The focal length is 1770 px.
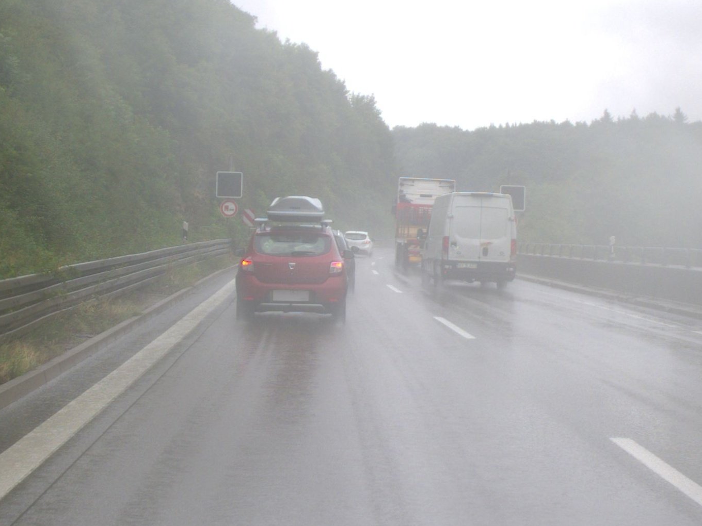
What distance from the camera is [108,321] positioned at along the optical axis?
21193 millimetres

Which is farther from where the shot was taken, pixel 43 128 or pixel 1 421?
pixel 43 128

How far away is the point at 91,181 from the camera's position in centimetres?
3637

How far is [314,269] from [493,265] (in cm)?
1946

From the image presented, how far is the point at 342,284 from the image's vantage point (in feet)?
86.3

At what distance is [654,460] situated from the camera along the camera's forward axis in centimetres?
1183

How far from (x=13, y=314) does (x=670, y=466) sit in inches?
361

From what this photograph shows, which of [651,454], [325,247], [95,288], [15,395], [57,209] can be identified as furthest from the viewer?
[57,209]

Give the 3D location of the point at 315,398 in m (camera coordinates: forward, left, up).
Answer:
(26.22, 0.52, -1.99)

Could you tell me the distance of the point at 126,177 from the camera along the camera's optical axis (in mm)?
42694

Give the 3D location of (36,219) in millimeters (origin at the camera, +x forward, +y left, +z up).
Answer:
(30934, 5490, 759)

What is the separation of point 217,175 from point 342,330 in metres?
48.9

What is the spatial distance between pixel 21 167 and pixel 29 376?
1667cm

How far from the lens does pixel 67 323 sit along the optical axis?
2097 centimetres

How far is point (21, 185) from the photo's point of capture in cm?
3304

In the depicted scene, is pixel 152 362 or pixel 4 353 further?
pixel 152 362

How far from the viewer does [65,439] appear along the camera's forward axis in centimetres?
1250

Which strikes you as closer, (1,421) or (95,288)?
(1,421)

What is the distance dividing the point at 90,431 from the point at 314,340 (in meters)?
13.8

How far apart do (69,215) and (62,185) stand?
0.66 metres

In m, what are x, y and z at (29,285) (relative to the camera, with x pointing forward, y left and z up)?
(18.38, 3.34, -0.24)

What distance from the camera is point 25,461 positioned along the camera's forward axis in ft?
36.6

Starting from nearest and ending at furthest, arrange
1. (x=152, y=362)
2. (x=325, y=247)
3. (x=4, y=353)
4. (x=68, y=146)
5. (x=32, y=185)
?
(x=4, y=353)
(x=152, y=362)
(x=325, y=247)
(x=32, y=185)
(x=68, y=146)
